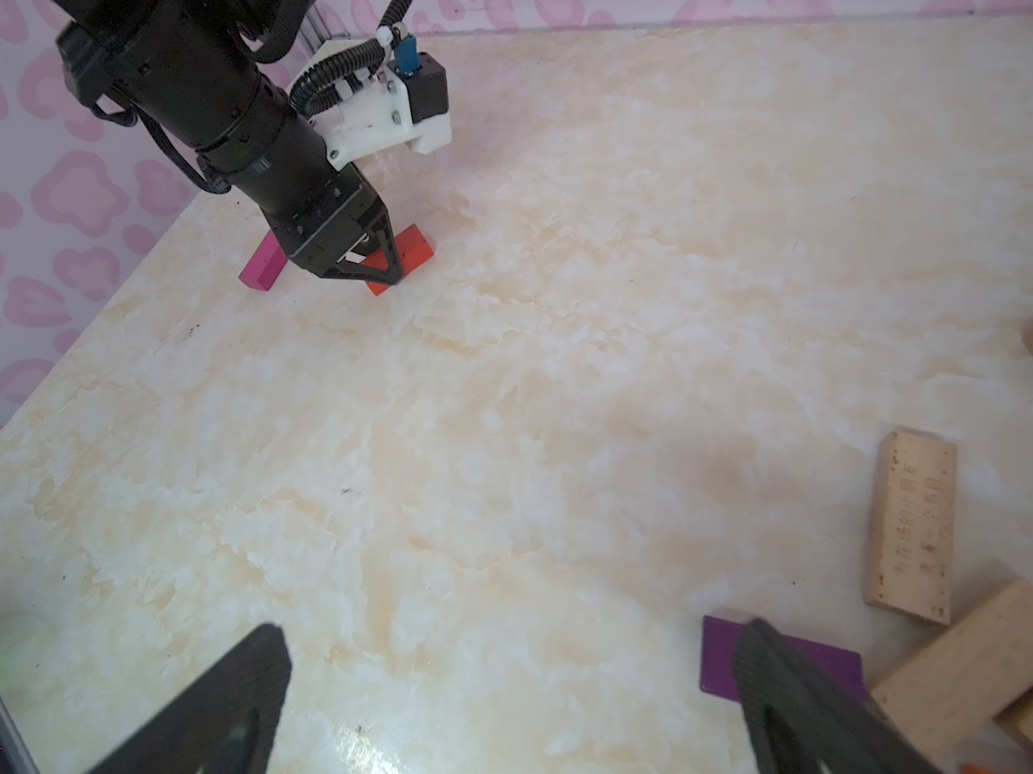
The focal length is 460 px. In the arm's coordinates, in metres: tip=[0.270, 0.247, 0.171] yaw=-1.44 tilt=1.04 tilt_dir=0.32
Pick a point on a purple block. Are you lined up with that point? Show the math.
Purple block: pixel (719, 663)
Spot straight below the gripper: (603, 671)
Error right in the image ≈ 0.053 m
Error up in the image ≈ 0.002 m
Image right, in the arm's axes = (cos(yaw), sin(yaw)) = (cos(-1.44), sin(-1.44)) = (0.130, -0.991)
Image up, in the arm's axes = (-sin(yaw), cos(yaw)) = (0.991, 0.130)
Move = error right * image right + error up * image up = 0.053 * (0.130, -0.991) + 0.002 * (0.991, 0.130) = (0.009, -0.052) m
New position = tip + move = (0.270, 0.247) + (0.009, -0.052) = (0.279, 0.195) m
Distance to move = sqrt(0.009^2 + (-0.052)^2) = 0.053 m
Lined up (within 0.02 m)? 0.053 >= 0.02, so no
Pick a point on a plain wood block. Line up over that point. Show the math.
Plain wood block: pixel (1017, 637)
Spot straight below the gripper: (603, 671)
Error right in the image ≈ 0.161 m
Error up in the image ≈ 0.010 m
Image right, in the arm's axes = (cos(yaw), sin(yaw)) = (cos(-1.44), sin(-1.44)) = (0.130, -0.991)
Image up, in the arm's axes = (-sin(yaw), cos(yaw)) = (0.991, 0.130)
Move = error right * image right + error up * image up = 0.161 * (0.130, -0.991) + 0.010 * (0.991, 0.130) = (0.031, -0.158) m
New position = tip + move = (0.270, 0.247) + (0.031, -0.158) = (0.301, 0.089) m
Distance to move = sqrt(0.031^2 + (-0.158)^2) = 0.161 m
Lined up to begin with (within 0.02 m)? 0.161 >= 0.02, so no
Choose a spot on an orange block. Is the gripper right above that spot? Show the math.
Orange block: pixel (411, 231)
Spot straight below the gripper: (603, 671)
Error right in the image ≈ -0.123 m
Error up in the image ≈ 0.294 m
Image right, in the arm's axes = (cos(yaw), sin(yaw)) = (cos(-1.44), sin(-1.44)) = (0.130, -0.991)
Image up, in the arm's axes = (-sin(yaw), cos(yaw)) = (0.991, 0.130)
Move = error right * image right + error up * image up = -0.123 * (0.130, -0.991) + 0.294 * (0.991, 0.130) = (0.275, 0.160) m
New position = tip + move = (0.270, 0.247) + (0.275, 0.160) = (0.545, 0.407) m
Distance to move = sqrt(0.275^2 + 0.160^2) = 0.318 m
Lined up (within 0.02 m)? 0.318 >= 0.02, so no
